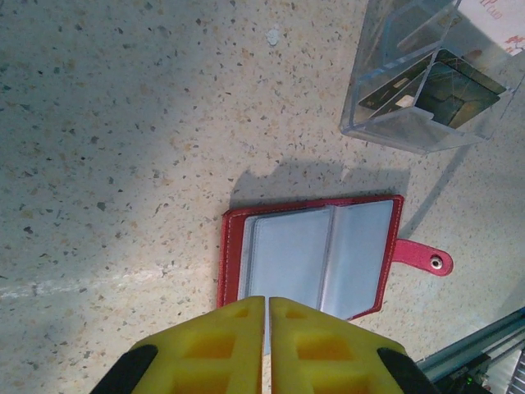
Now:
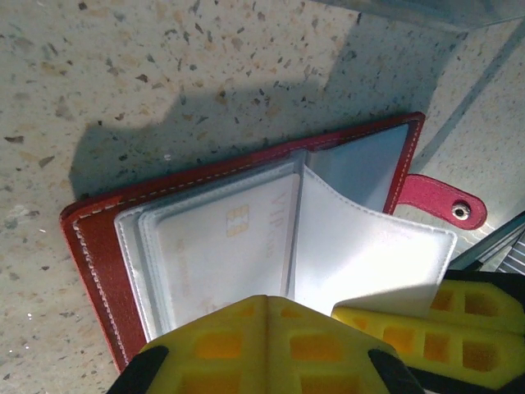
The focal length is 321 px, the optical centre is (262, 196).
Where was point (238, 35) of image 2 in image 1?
[314, 147]
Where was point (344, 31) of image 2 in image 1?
[359, 149]
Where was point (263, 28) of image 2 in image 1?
[325, 145]
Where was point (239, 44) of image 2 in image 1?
[315, 151]
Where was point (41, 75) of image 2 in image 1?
[246, 156]
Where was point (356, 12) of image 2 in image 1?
[365, 141]
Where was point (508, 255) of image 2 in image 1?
[521, 362]
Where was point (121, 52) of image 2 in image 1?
[273, 150]
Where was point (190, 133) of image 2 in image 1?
[289, 189]
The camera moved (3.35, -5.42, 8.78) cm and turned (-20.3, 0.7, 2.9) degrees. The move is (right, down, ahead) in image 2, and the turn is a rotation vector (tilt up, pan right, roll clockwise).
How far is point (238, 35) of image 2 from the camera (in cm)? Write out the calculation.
Same point in image 1: (314, 147)
Lens distortion: small
With the camera's turn undone = (314, 147) rotated by (20.3, -0.7, -2.9) degrees = (310, 16)
Parallax in x = 310 - 238 = 72 px
Pixels from centre = 310 - 262 = 48 px
Depth = (focal length · move right - pixels from centre · move ahead) / parallax = (321 · 3.35 - 48 · 8.78) / 72 = (1075.35 - 421.44) / 72 = 653.91 / 72 = 9.1 cm
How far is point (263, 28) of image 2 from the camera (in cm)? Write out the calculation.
Same point in image 1: (325, 145)
Lens distortion: small
With the camera's turn undone = (325, 145) rotated by (20.3, -0.7, -2.9) degrees = (323, 12)
Parallax in x = 323 - 263 = 60 px
Pixels from centre = 323 - 262 = 61 px
Depth = (focal length · move right - pixels from centre · move ahead) / parallax = (321 · 3.35 - 61 · 8.78) / 60 = (1075.35 - 535.58) / 60 = 539.77 / 60 = 9.0 cm
